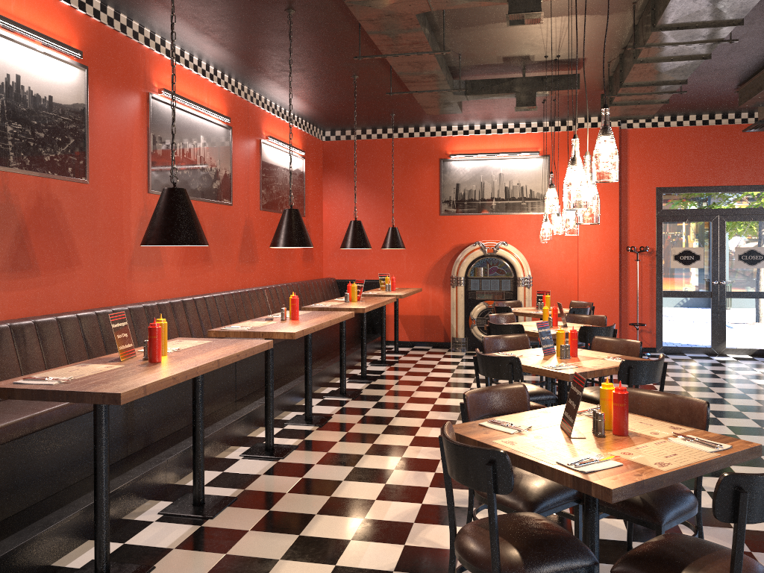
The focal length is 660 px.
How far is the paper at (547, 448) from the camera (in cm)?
273.9
